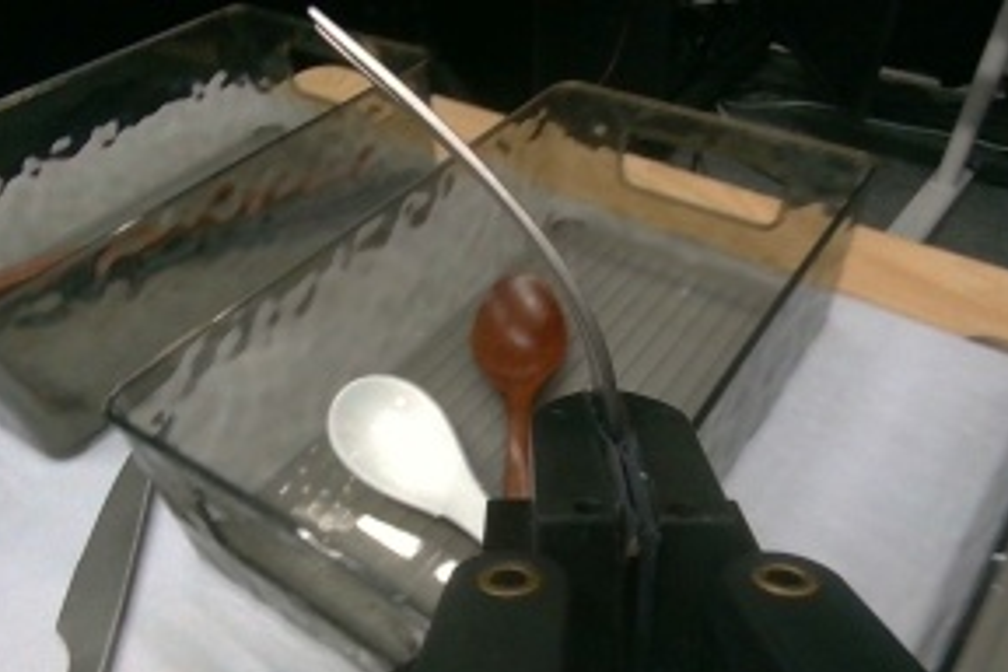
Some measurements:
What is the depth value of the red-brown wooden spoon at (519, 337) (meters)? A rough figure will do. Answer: Looks like 0.32 meters.
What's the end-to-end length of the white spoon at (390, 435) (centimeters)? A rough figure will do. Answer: Best guess, 6 centimeters.
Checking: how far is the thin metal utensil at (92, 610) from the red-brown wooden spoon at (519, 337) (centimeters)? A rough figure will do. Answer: My estimate is 19 centimeters.
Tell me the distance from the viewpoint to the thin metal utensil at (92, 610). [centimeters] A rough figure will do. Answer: Depth: 26 centimeters.
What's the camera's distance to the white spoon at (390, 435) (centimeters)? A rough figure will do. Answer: 29 centimeters.
